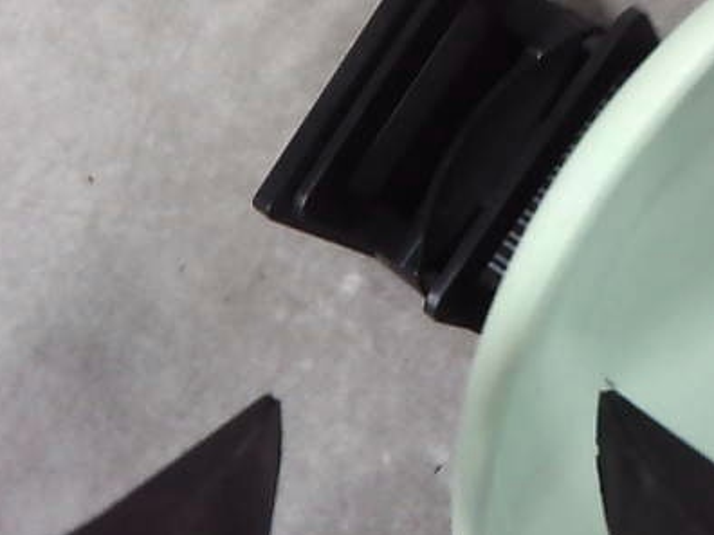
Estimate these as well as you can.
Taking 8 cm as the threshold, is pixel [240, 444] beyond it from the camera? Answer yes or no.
yes
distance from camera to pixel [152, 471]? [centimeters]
36.0 cm
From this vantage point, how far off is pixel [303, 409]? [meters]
0.330 m
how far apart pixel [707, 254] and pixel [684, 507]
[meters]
0.093 m
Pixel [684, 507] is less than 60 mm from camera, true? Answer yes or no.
no
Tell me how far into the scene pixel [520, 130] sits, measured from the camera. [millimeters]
264 mm
